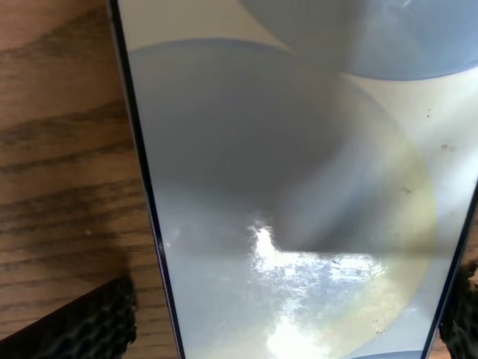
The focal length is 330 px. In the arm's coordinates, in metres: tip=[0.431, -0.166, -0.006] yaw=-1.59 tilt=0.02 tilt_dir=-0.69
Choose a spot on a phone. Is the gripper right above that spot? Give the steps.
Phone: pixel (296, 319)
Going straight down, the gripper lands at: (273, 294)
Gap right in the picture: about 0.007 m
Gap up in the picture: about -0.004 m
Picture right, in the arm's axes = (cos(yaw), sin(yaw)) = (cos(-1.59), sin(-1.59)) = (-0.019, -1.000)
Picture up, in the arm's axes = (-sin(yaw), cos(yaw)) = (1.000, -0.019)
Move = gap right * picture right + gap up * picture up = 0.007 * (-0.019, -1.000) + (-0.004) * (1.000, -0.019) = (-0.004, -0.007) m
Target = tip + move = (0.431, -0.166) + (-0.004, -0.007) = (0.427, -0.173) m
Length of the move = sqrt((-0.004)^2 + (-0.007)^2) = 0.008 m
Lined up (within 0.02 m)? 0.008 < 0.02, so yes
